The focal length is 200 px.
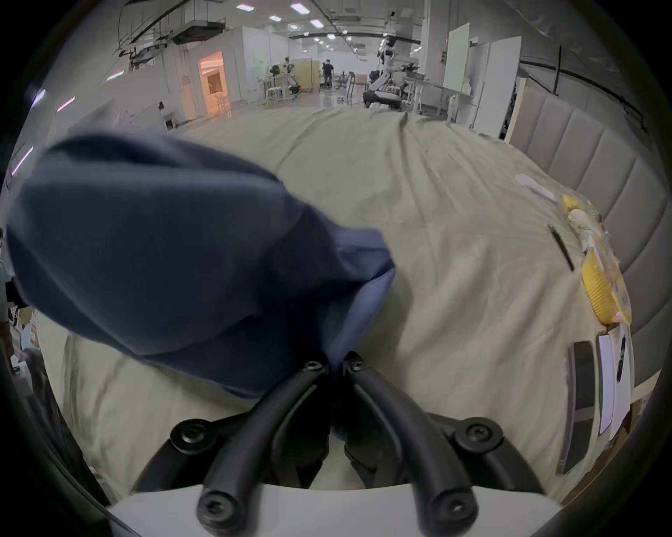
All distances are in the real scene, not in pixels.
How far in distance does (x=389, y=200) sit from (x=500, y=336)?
7.47 inches

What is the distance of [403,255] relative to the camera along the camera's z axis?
17.8 cm

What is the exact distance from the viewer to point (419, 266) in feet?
0.559

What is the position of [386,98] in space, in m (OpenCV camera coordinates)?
(0.897, -3.044, 2.602)

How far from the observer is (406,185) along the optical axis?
0.821ft

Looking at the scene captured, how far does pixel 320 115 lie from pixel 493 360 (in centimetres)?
73.3

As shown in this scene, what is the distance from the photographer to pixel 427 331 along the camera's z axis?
136 mm

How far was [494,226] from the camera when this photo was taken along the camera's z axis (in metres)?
0.208

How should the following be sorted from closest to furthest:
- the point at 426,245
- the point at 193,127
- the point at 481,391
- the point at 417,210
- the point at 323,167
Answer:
the point at 481,391, the point at 426,245, the point at 417,210, the point at 323,167, the point at 193,127

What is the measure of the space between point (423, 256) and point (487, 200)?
19.7cm

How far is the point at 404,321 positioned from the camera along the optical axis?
0.141 m

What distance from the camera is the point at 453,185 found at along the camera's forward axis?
26.0cm

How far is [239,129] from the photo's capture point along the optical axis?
1.597 feet

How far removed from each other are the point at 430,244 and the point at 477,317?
3.36 inches

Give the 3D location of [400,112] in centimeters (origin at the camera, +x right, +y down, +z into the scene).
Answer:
(25.8, -62.4, 60.6)

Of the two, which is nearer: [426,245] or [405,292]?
[405,292]

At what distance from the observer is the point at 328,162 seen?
287 millimetres

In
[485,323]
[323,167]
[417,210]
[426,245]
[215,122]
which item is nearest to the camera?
[485,323]

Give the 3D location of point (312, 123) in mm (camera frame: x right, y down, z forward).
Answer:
(-65, -406, 455)

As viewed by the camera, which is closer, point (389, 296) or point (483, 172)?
point (389, 296)

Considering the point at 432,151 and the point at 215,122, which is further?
the point at 215,122

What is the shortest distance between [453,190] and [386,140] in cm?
20.5

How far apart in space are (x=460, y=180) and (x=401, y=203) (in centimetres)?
15.9
